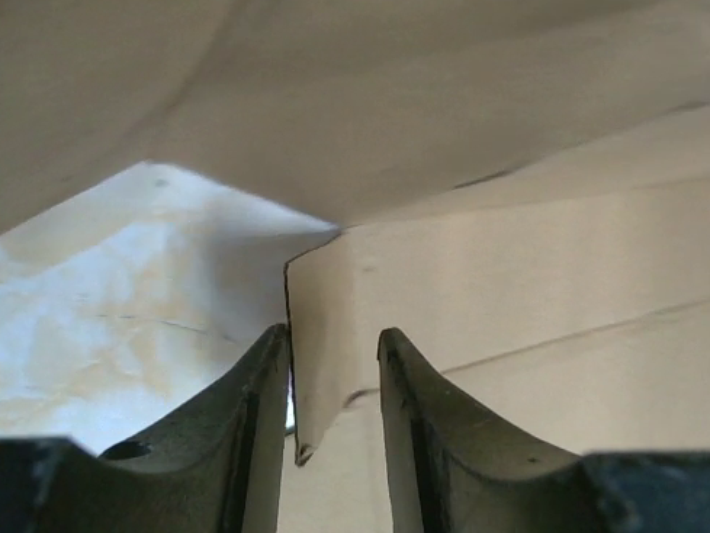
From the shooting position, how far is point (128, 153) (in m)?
0.150

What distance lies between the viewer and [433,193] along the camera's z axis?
194 mm

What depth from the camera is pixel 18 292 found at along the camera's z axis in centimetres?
14.8

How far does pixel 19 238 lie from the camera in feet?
0.484

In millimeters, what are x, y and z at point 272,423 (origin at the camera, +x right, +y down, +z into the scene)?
(-15, 29, 105)

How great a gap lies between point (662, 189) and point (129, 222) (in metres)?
0.239

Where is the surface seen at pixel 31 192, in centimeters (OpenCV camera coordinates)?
(-8.1, -1.9, 13.9)

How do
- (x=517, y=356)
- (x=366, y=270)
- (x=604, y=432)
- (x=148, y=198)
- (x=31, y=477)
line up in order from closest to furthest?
(x=31, y=477)
(x=148, y=198)
(x=366, y=270)
(x=517, y=356)
(x=604, y=432)

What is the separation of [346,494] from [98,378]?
3.75 inches

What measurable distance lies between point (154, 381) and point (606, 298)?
197 millimetres

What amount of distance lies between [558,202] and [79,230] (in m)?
0.184

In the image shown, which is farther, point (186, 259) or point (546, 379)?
point (546, 379)

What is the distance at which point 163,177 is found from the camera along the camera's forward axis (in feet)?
0.538

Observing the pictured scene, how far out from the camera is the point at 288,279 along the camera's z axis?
7.20 inches

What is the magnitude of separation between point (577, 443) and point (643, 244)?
9.7cm

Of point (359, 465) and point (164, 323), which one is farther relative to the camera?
point (359, 465)

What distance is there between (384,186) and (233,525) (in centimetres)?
12.9

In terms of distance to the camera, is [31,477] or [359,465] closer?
[31,477]

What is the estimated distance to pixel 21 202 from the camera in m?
0.140

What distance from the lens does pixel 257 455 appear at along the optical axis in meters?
0.086

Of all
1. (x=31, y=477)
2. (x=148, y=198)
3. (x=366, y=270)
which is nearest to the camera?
(x=31, y=477)

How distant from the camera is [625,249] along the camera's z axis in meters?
0.262

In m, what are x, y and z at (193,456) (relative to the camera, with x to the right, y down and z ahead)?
(-0.020, 0.024, 0.070)
